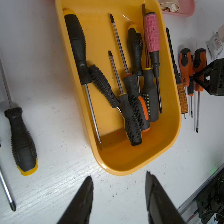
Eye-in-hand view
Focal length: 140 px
am i left of the box at (93, 8)
Answer: no
Which way in the onboard image, up or down, gets the tool pointing at the box at (93, 8)?
Answer: up
how much further does the gripper need to advance to be level with the box at (93, 8)
[cm]
Answer: 20.4
